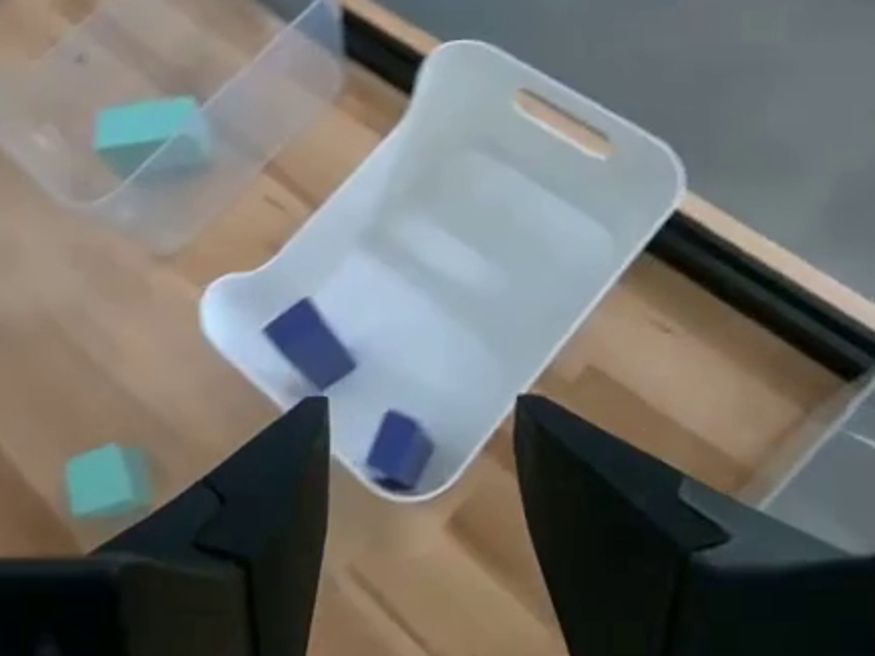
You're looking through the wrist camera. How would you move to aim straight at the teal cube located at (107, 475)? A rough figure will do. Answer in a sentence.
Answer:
To aim the arm at the teal cube located at (107, 475), jog it 14 cm to the left and 14 cm down.
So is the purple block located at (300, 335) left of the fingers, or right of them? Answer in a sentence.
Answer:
In this image, the purple block located at (300, 335) sits on the gripper's left.
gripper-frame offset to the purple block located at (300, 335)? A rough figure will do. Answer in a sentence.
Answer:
Using the gripper's own axes, the move from the fingertips to the purple block located at (300, 335) is 4 cm to the left, 5 cm down and 17 cm forward.
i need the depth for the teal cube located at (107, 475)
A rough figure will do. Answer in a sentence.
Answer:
In camera coordinates, the teal cube located at (107, 475) has a depth of 33 cm.
